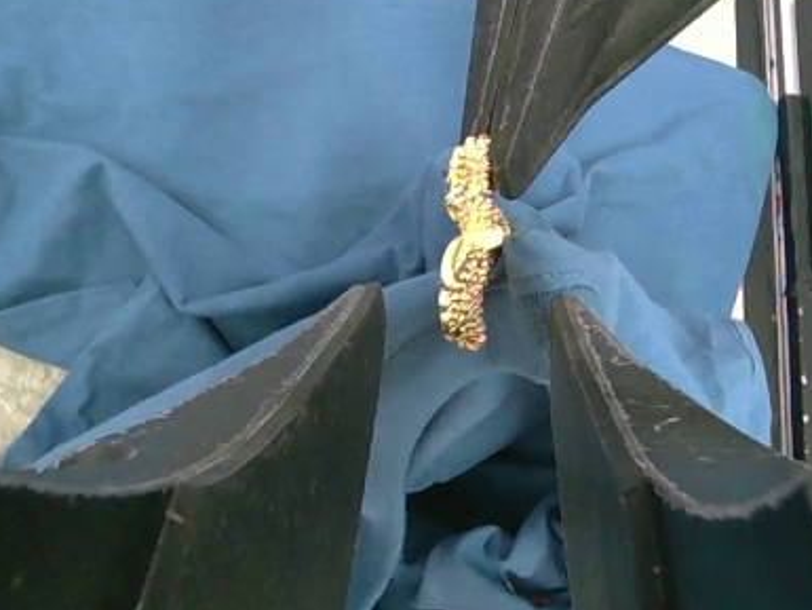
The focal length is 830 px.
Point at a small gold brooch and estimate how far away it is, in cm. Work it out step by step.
Location: (469, 201)
Endpoints: (469, 349), (482, 136)
Apparent span = √((482 − 469)² + (349 − 136)²) = 213 px
Actual span ≈ 3.9 cm
Distance from the camera = focal length × actual span / apparent span = 830 × 3.9 / 213 = 15.2 cm
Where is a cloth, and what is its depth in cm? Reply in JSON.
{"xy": [169, 144], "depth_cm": 38.5}
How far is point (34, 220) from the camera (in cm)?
34.9
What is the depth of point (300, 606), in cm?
9.2
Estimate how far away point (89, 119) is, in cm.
37.9
